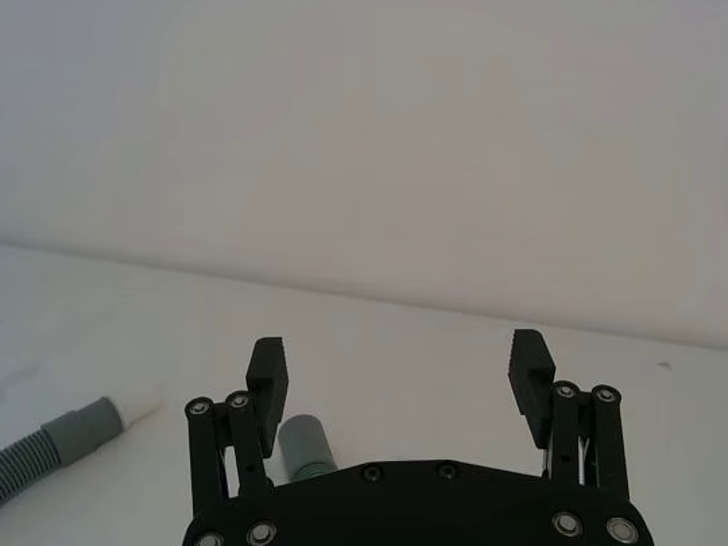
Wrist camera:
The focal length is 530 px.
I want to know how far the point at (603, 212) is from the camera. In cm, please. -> 41.2 cm.
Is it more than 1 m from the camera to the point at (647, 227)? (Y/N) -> N
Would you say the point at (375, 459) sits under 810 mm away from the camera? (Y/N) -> Y
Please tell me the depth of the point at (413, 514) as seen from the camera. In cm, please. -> 10.3 cm.
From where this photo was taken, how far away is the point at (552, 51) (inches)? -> Looks like 14.4 in.
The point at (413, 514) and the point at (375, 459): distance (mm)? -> 240 mm
